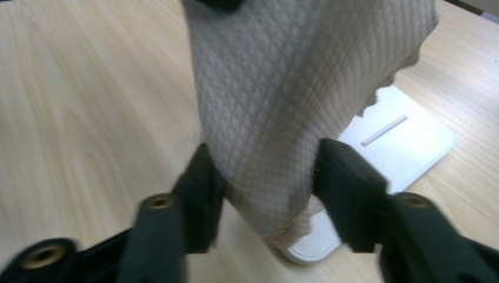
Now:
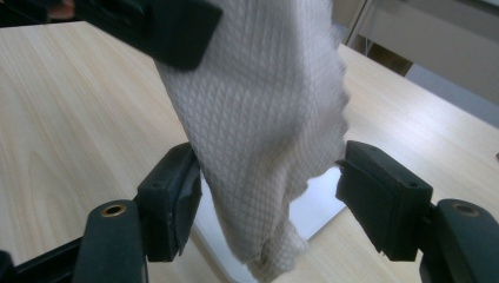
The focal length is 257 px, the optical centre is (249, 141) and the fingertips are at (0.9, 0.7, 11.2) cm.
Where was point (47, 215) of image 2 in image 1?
[84, 174]
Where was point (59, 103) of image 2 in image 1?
[91, 58]
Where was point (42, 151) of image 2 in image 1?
[77, 108]
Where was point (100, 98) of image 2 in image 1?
[133, 52]
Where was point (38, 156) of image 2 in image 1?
[73, 113]
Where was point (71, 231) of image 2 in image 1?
[109, 193]
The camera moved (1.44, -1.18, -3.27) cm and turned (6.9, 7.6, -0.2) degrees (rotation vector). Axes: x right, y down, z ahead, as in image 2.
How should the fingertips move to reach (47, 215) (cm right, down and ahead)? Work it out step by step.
Same point in image 1: (84, 174)
Lens distortion: small
Without the rotation = (84, 174) rotated by (-6.9, -7.6, 0.2) degrees = (26, 211)
Disparity in x = 26 − 47 = -21 px
Pixels from centre = 26 − 249 = -223 px
Depth = (focal length × move right − pixels from centre × move ahead) / disparity = (257 × 1.44 − (-223) × (-3.27)) / (-21) = (370.08 − 729.21) / (-21) = -359.13 / (-21) = 17.1 cm
Right of the camera ≈ -13.6 cm
Down from the camera ≈ 5.0 cm
Offset = (right, down, depth) − fingertips = (-13.6, 5.0, 17.1) − (0.9, 0.7, 11.2) = (-14.5, 4.3, 5.9) cm
Between the fingers? no
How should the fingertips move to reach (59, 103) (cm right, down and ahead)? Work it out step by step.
Same point in image 1: (91, 58)
Lens distortion: small
Without the rotation = (91, 58) rotated by (-6.9, -7.6, 0.2) degrees = (46, 84)
Disparity in y = 84 − 103 = -19 px
Pixels from centre = 84 − 141 = -57 px
Depth = (focal length × move down − pixels from centre × move ahead) / disparity = (257 × (-1.18) − (-57) × (-3.27)) / (-19) = (-303.26 − 186.39) / (-19) = -489.65 / (-19) = 25.8 cm
Right of the camera ≈ -19.3 cm
Down from the camera ≈ -3.9 cm
Offset = (right, down, depth) − fingertips = (-19.3, -3.9, 25.8) − (0.9, 0.7, 11.2) = (-20.2, -4.6, 14.6) cm
Between the fingers? no
